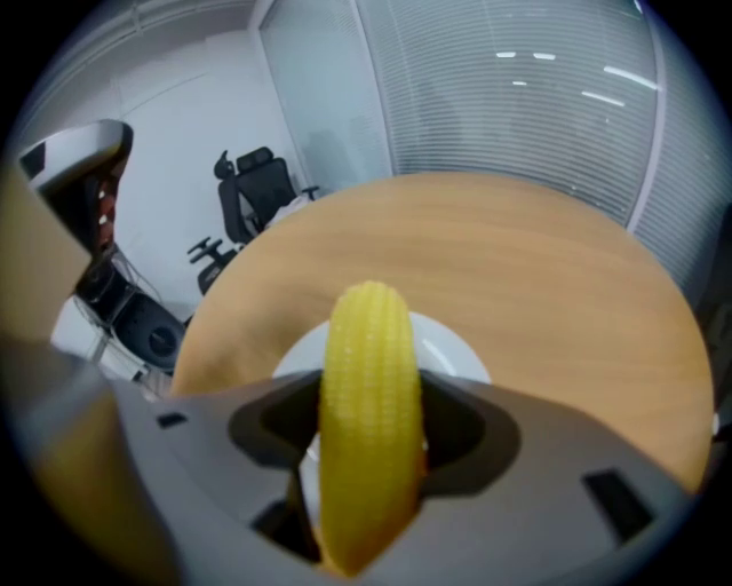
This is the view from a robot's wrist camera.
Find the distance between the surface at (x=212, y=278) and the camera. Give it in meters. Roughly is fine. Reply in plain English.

The camera is separated from the surface at (x=212, y=278) by 1.02 m.

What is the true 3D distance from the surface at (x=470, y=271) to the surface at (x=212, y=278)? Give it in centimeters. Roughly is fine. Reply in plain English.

The surface at (x=212, y=278) lies at a distance from the surface at (x=470, y=271) of about 153 cm.

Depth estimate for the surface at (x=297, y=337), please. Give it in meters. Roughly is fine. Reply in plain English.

In this image, the depth of the surface at (x=297, y=337) is roughly 0.14 m.

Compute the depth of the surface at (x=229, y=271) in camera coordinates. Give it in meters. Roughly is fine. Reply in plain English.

In camera coordinates, the surface at (x=229, y=271) has a depth of 0.29 m.

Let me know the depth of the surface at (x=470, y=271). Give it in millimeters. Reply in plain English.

The z-distance from the camera to the surface at (x=470, y=271) is 158 mm.

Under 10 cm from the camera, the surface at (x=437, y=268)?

No.

